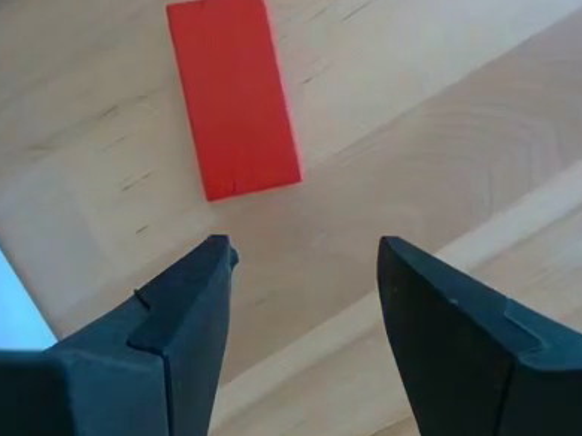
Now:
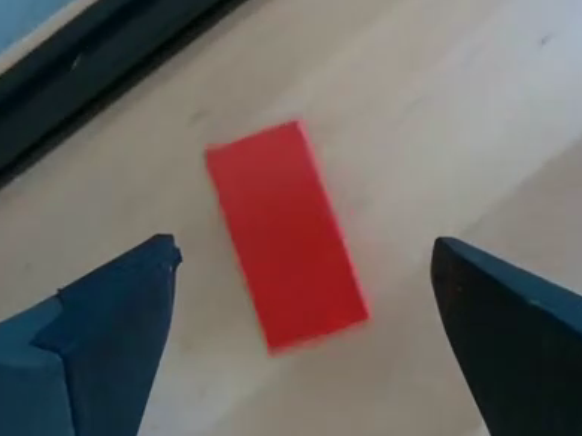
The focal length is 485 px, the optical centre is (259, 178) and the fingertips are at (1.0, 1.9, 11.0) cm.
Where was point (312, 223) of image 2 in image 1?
[263, 87]
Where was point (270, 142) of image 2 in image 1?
[233, 7]
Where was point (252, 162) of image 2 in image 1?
[215, 22]
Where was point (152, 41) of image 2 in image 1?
out of view
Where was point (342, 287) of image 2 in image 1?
[283, 148]
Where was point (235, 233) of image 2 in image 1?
[186, 88]
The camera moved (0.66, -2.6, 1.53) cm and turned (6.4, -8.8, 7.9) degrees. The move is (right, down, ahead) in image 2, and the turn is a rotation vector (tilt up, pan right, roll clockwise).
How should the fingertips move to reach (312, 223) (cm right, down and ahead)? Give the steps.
Same point in image 1: (263, 87)
Lens distortion: small
Without the rotation = (263, 87) rotated by (-6.4, 8.8, -7.9) degrees = (329, 137)
Shift in y = 137 - 223 = -86 px
Pixels from centre = 137 - 178 = -41 px
Depth = (focal length · move down - pixels from centre · move ahead) / shift = (485 · (-2.6) - (-41) · 1.53) / (-86) = (-1261 - (-62.73)) / (-86) = -1198.27 / (-86) = 13.9 cm
Right of the camera = (x - centre x) · depth / focal length = (312 - 259) · 13.9 / 485 = 1.5 cm
Down from the camera = (y - centre y) · depth / focal length = (223 - 178) · 13.9 / 485 = 1.3 cm
From the fingertips = (right, down, depth) - fingertips = (1.5, 1.3, 13.9) - (1.0, 1.9, 11.0) = (0.5, -0.6, 2.9) cm
Between the fingers? no
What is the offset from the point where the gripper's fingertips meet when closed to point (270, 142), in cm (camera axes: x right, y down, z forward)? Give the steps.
Same point in image 1: (233, 7)
Lens distortion: small
Without the rotation = (233, 7) rotated by (-6.4, 8.8, -7.9) degrees = (288, 66)
Shift in y = 66 - 142 = -76 px
Pixels from centre = 66 - 178 = -112 px
Depth = (focal length · move down - pixels from centre · move ahead) / shift = (485 · (-2.6) - (-112) · 1.53) / (-76) = (-1261 - (-171.36)) / (-76) = -1089.64 / (-76) = 14.3 cm
Right of the camera = (x - centre x) · depth / focal length = (270 - 259) · 14.3 / 485 = 0.3 cm
Down from the camera = (y - centre y) · depth / focal length = (142 - 178) · 14.3 / 485 = -1.1 cm
From the fingertips = (right, down, depth) - fingertips = (0.3, -1.1, 14.3) - (1.0, 1.9, 11.0) = (-0.7, -3.0, 3.3) cm
Between the fingers? no
